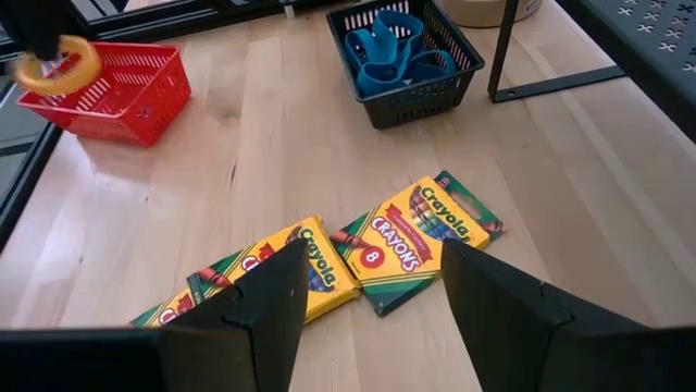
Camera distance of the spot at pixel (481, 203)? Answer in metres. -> 0.276 metres.
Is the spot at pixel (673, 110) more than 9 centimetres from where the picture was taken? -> Yes.
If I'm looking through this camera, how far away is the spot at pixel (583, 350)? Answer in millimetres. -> 53 millimetres.
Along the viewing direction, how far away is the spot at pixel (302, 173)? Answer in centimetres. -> 32.9 centimetres.
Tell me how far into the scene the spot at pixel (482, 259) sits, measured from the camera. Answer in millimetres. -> 88 millimetres.
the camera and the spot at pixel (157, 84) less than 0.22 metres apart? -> No.
